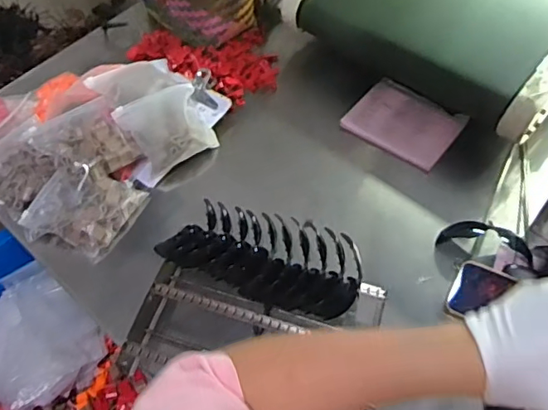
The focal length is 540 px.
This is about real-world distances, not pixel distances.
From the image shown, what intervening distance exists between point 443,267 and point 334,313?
8.74 inches

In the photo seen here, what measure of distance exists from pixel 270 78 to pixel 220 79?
9.5 cm

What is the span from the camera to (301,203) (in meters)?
0.843

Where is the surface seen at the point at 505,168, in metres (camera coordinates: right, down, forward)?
(0.376, -0.059, 0.896)

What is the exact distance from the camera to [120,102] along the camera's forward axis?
3.009ft

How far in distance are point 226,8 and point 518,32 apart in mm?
515

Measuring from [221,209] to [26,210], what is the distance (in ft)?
1.020

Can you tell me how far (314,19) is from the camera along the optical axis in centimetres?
100.9

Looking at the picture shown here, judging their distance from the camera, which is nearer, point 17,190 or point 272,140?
point 17,190

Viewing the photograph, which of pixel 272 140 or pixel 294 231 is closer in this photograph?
pixel 294 231

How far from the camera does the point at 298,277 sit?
0.702 meters

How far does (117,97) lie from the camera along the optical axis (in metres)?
0.919

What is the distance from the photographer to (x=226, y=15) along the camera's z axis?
104.6 cm

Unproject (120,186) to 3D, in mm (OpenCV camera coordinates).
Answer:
(-247, -29, 872)

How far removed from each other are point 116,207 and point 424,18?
0.622 m

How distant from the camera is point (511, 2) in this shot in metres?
0.924

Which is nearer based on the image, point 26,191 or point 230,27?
point 26,191

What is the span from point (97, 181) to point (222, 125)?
0.245 meters

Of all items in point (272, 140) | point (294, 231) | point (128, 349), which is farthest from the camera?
point (272, 140)

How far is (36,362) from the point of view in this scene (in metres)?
0.895

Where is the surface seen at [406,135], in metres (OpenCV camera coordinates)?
(0.226, -0.119, 0.935)

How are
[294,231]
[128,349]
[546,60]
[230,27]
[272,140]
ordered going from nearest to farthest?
[128,349]
[294,231]
[546,60]
[272,140]
[230,27]

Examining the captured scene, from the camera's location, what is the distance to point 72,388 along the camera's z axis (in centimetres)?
90.7
